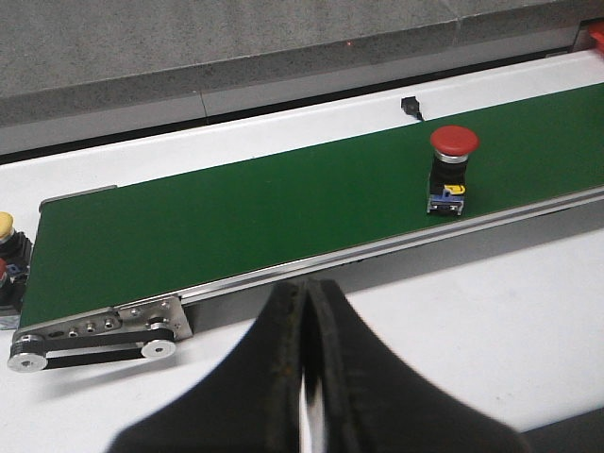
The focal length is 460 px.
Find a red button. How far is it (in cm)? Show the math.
Position in the image: (454, 141)
Endpoints: (430, 141), (478, 141)
Size in the image = 478 - 430 = 48 px
Actual size ~ 3.8 cm
Distance = focal length * actual size / size in the image = 460 * 3.8 / 48 = 36.4 cm
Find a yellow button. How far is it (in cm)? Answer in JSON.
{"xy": [5, 217], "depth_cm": 45.7}
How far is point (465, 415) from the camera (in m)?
0.064
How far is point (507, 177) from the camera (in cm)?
45.0
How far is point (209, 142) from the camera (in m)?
0.638
